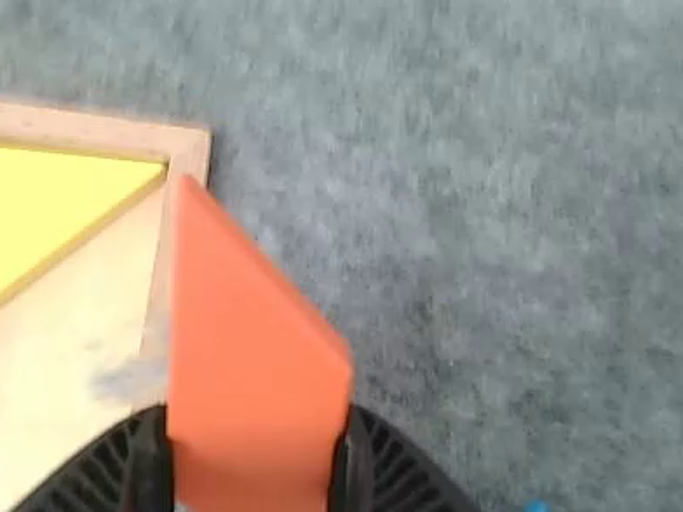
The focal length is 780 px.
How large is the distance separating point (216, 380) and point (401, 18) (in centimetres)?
15.0

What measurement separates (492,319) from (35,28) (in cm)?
14.8

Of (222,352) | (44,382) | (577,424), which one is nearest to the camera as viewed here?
(222,352)

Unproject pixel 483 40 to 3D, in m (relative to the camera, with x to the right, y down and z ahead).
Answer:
(0.041, -0.063, 0.235)

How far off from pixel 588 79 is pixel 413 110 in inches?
2.11

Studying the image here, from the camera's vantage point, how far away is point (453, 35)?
23.4 cm

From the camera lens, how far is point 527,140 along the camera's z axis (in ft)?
0.752

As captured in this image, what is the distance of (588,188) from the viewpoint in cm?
22.8

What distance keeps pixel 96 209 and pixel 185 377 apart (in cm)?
9.4

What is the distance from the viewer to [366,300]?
0.690 ft

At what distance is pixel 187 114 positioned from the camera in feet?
0.706

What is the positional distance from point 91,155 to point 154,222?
0.023 m

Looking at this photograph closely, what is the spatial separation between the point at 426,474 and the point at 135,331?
10.9cm

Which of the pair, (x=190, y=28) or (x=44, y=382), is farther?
(x=190, y=28)

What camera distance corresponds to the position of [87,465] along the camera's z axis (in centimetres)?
10.2

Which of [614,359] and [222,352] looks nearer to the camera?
[222,352]

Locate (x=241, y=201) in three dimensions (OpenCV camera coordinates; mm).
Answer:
(-27, -15, 211)

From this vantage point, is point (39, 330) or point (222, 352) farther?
point (39, 330)

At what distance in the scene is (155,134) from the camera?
0.668ft

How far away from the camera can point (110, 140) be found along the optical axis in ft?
0.659

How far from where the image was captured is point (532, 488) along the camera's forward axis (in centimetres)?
20.6

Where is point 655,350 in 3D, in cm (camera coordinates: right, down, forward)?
(8.5, 2.6, 22.0)

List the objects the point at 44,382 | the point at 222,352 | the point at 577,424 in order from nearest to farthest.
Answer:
the point at 222,352
the point at 44,382
the point at 577,424
